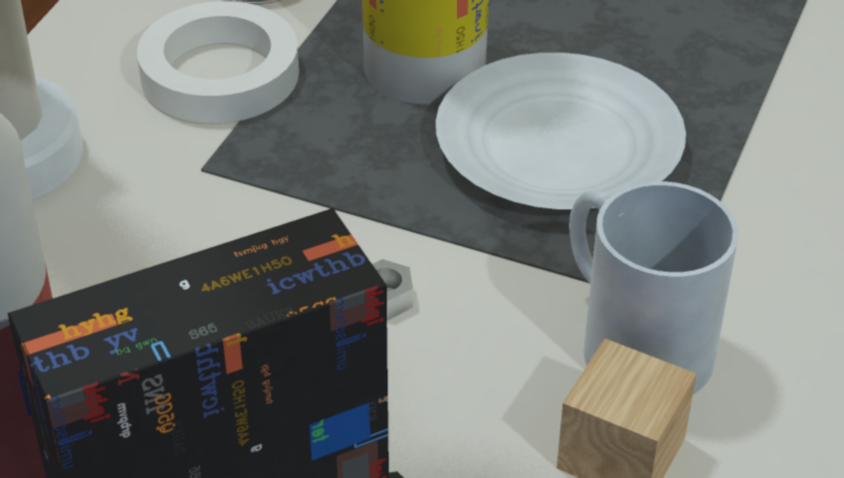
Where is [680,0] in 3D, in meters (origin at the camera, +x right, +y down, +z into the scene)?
(0.197, -0.182, 1.244)

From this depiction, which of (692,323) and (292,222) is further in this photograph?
(692,323)

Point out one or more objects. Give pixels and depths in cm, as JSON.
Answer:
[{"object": "mug", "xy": [652, 298], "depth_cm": 89.0}, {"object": "cube", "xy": [624, 415], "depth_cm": 86.7}]

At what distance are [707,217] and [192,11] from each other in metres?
0.444

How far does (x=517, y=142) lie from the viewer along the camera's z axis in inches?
43.71

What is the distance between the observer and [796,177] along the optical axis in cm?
109.5

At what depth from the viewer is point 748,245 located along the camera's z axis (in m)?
1.046

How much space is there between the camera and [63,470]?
70.4 centimetres

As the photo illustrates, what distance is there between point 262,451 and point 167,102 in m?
0.431

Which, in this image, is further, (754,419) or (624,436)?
(754,419)

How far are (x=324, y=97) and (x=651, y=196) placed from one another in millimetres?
304

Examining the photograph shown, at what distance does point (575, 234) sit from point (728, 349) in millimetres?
114

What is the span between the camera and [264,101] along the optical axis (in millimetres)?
1133

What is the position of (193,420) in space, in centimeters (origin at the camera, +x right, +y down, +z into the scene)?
(-10.1, 8.0, 72.3)

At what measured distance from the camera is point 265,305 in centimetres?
71.5

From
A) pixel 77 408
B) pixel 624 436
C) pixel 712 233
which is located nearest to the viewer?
pixel 77 408

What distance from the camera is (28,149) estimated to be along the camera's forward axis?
3.468 ft

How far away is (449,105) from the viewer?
3.671 ft
